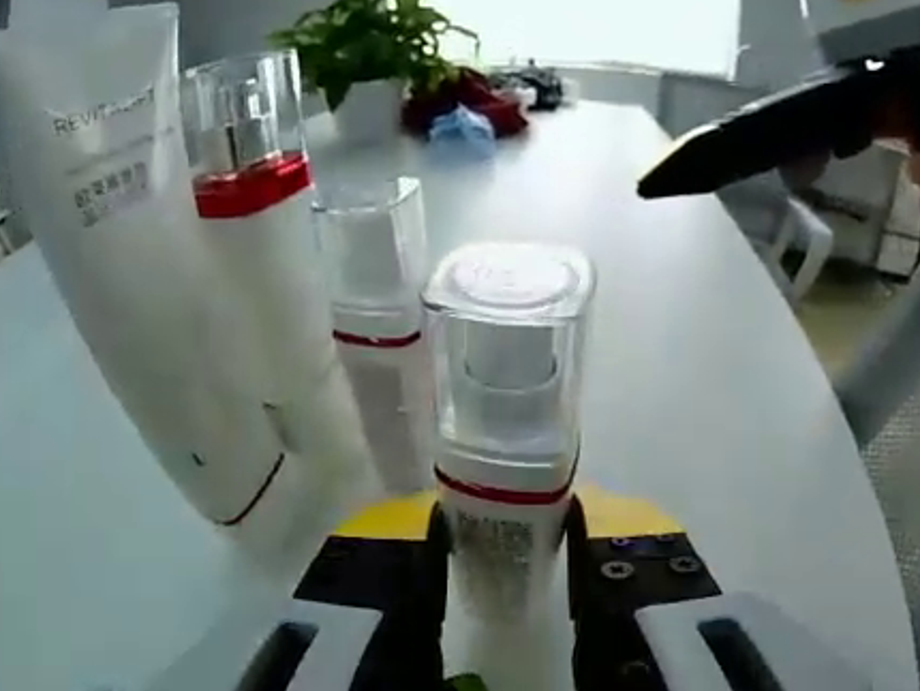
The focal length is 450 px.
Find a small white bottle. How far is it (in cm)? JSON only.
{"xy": [506, 304], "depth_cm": 7.2}
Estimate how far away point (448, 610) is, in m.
0.127
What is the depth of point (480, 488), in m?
0.082
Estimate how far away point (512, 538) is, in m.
0.088
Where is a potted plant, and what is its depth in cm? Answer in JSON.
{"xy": [369, 48], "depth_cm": 66.6}
